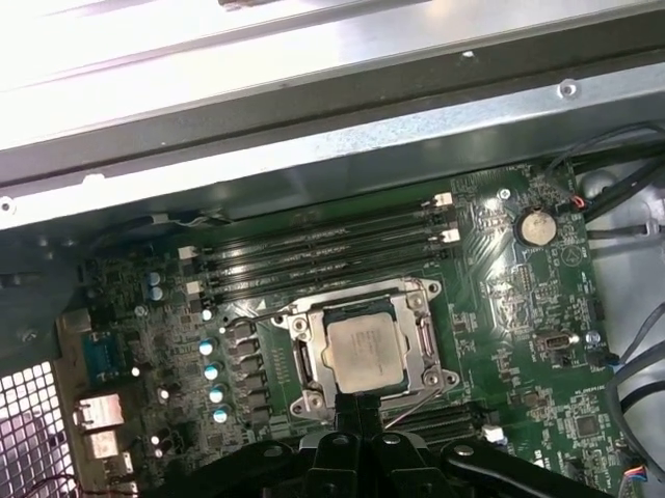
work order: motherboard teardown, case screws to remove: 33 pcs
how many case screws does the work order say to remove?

the work order says to remove 33 pcs.

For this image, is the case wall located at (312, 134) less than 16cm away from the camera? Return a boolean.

True

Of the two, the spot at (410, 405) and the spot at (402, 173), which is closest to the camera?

The spot at (402, 173)

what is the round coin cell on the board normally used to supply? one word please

power

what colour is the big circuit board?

the circuit board is green.

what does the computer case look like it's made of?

bare, shiny metal

